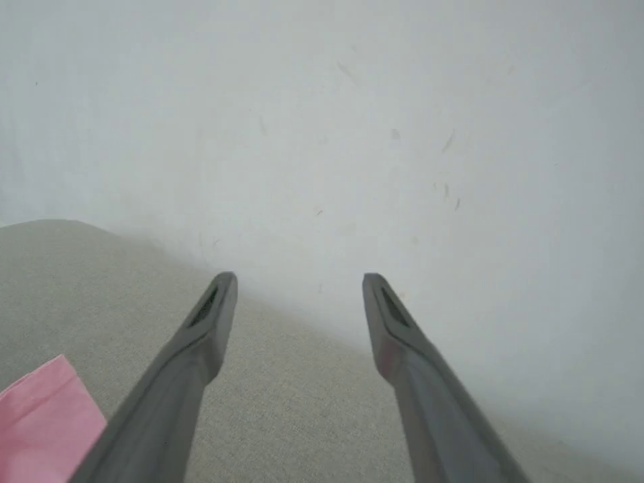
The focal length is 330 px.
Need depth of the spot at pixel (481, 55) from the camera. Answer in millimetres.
374 mm.
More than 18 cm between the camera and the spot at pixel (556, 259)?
Yes.
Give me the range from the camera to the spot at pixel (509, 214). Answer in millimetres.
395 mm.
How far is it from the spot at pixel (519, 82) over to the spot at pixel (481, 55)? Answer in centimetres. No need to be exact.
5 cm.
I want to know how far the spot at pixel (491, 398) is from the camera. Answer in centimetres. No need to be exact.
45 cm.
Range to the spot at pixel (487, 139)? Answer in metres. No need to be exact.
0.39 m.
